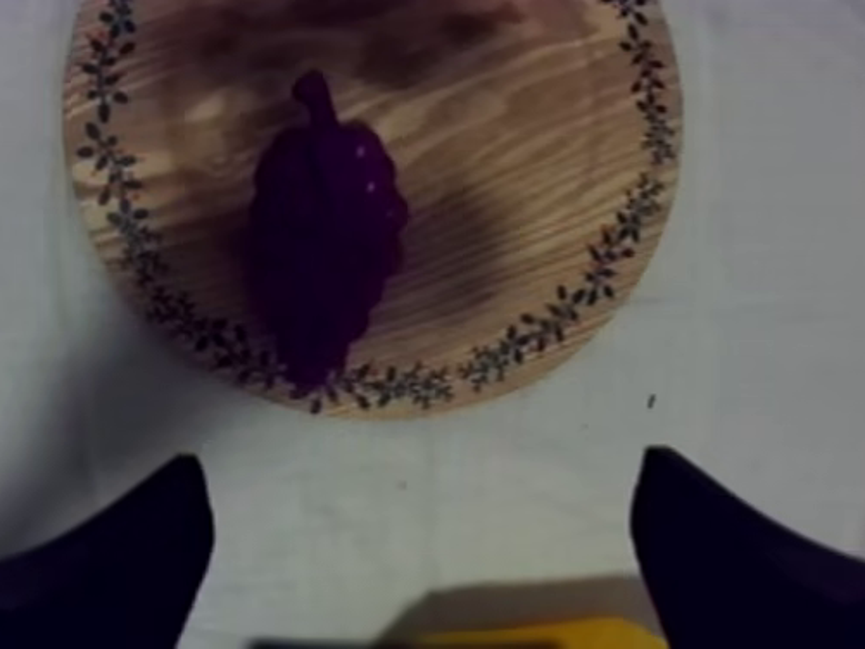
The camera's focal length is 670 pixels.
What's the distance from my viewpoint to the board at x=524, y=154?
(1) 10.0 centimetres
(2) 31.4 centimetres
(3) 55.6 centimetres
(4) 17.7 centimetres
2

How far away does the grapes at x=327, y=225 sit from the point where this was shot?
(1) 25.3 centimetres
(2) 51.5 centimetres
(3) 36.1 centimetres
1

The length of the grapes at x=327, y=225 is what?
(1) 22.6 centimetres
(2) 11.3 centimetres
2

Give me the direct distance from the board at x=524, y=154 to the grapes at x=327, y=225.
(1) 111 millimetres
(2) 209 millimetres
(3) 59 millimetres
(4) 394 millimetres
1

